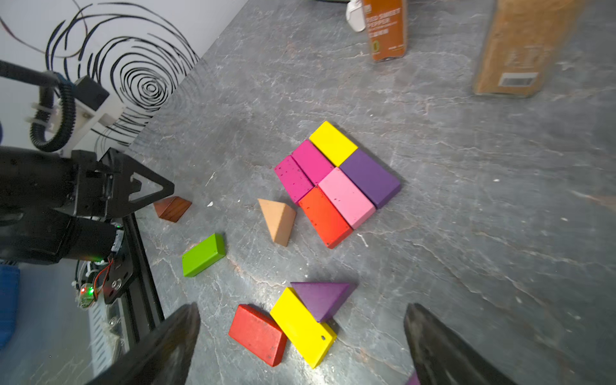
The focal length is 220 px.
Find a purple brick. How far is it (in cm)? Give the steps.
Location: (377, 183)
Edges: (351, 155), (391, 198)
Apparent size = sqrt((391 - 351)^2 + (198 - 155)^2) = 59 px
True size: about 6.1 cm
Depth = focal length * true size / apparent size = 220 * 6.1 / 59 = 22.7 cm
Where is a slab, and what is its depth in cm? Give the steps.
Location: (356, 209)
Edges: (326, 176), (366, 219)
Apparent size = sqrt((366 - 326)^2 + (219 - 176)^2) = 59 px
True size: about 6.2 cm
Depth = focal length * true size / apparent size = 220 * 6.2 / 59 = 23.1 cm
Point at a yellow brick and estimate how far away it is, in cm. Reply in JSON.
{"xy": [311, 336], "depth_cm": 19.1}
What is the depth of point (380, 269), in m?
0.200
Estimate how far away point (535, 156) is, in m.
0.180
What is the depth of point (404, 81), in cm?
26.0
